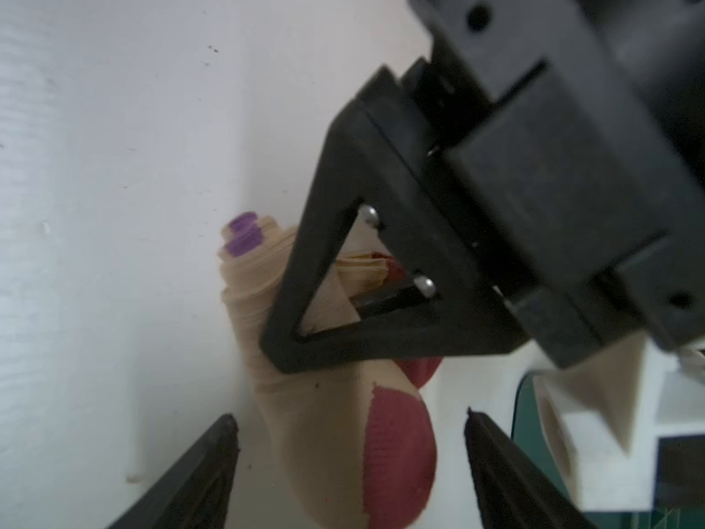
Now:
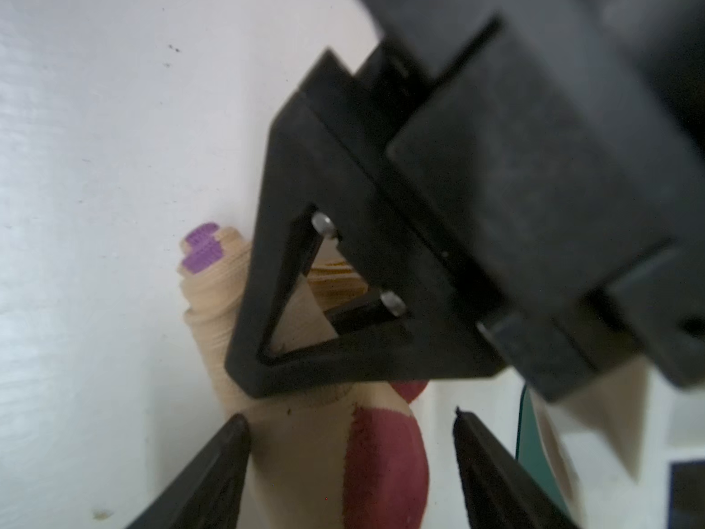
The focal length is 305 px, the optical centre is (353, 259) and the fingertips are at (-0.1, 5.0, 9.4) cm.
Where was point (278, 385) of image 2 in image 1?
[309, 360]
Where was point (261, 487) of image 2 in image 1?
[287, 455]
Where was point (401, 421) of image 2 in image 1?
[413, 403]
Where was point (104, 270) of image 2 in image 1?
[142, 252]
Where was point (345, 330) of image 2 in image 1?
[368, 314]
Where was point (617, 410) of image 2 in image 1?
[614, 387]
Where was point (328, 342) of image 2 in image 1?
[354, 323]
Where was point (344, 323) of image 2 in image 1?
[367, 309]
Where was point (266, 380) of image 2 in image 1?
[298, 356]
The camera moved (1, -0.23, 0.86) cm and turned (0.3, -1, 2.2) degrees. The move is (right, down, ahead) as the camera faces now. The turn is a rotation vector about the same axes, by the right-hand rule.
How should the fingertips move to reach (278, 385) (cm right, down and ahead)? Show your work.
Same point in image 1: (309, 360)
Lens distortion: small
Without the rotation = (309, 360) rotated by (-0.3, 1, -2.2) degrees = (318, 363)
Parallax in x = 318 − 278 = 40 px
Pixels from centre = 318 − 353 = -35 px
Depth = (focal length × move right − pixels from centre × move ahead) / parallax = (305 × 1 − (-35) × 0.86) / 40 = (305 − (-30.1)) / 40 = 335.1 / 40 = 8.4 cm
Right of the camera ≈ -2.1 cm
Down from the camera ≈ 3.3 cm
From the fingertips = (right, down, depth) − fingertips = (-2.1, 3.3, 8.4) − (-0.1, 5.0, 9.4) = (-2.0, -1.7, -1.0) cm
Between the fingers? no
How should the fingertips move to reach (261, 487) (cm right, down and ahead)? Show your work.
Same point in image 1: (287, 455)
Lens distortion: small
Without the rotation = (287, 455) rotated by (-0.3, 1, -2.2) degrees = (300, 459)
Parallax in x = 300 − 261 = 39 px
Pixels from centre = 300 − 353 = -53 px
Depth = (focal length × move right − pixels from centre × move ahead) / parallax = (305 × 1 − (-53) × 0.86) / 39 = (305 − (-45.58)) / 39 = 350.58 / 39 = 9.0 cm
Right of the camera ≈ -2.7 cm
Down from the camera ≈ 6.3 cm
From the fingertips = (right, down, depth) − fingertips = (-2.7, 6.3, 9.0) − (-0.1, 5.0, 9.4) = (-2.6, 1.3, -0.4) cm
Between the fingers? maybe
